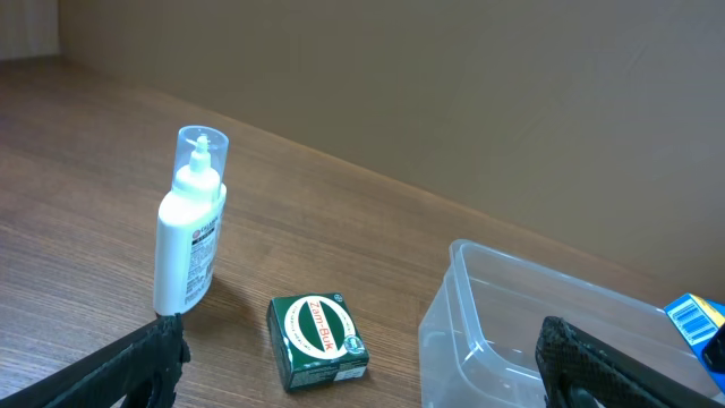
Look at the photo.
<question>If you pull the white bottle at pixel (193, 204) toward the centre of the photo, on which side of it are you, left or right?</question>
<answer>right</answer>
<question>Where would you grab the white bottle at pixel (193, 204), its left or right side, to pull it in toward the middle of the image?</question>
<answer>right</answer>
